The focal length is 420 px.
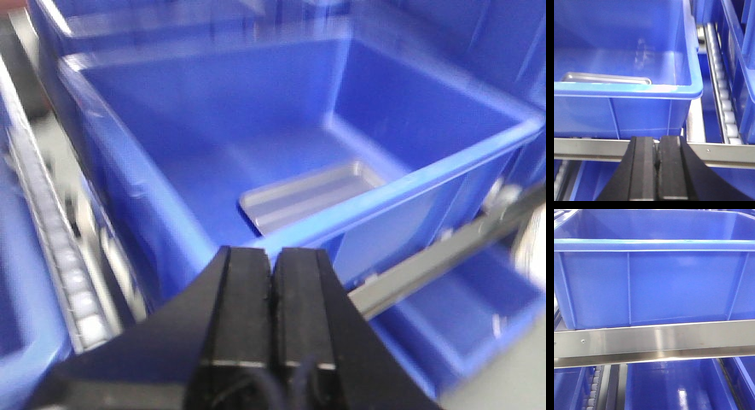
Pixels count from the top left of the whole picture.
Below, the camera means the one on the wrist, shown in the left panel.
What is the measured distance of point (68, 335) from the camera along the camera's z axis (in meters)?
0.272

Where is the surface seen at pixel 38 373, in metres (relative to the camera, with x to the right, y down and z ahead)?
(-0.124, 0.103, 0.233)

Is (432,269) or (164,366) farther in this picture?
(432,269)

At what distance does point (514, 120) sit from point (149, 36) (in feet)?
1.673

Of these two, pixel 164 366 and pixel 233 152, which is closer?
pixel 164 366

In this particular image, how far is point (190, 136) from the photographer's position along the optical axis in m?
0.618

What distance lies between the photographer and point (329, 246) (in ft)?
1.206

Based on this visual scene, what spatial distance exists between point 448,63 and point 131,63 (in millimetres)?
515

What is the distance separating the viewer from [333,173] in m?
0.653

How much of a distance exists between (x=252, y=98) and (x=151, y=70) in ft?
0.582

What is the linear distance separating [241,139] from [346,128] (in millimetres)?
197

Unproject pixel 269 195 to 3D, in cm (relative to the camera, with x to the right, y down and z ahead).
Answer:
(1.0, 1.3, 58.9)

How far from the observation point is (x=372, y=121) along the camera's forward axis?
0.709 m

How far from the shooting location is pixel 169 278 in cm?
35.5

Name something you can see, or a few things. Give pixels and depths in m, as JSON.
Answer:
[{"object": "silver tray", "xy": [311, 195], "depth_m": 0.606}, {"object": "blue box", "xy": [172, 138], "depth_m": 0.600}]

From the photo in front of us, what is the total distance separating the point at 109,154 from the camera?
15.02 inches

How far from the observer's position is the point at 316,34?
663 mm

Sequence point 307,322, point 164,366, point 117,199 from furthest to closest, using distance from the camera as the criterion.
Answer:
point 117,199 → point 307,322 → point 164,366
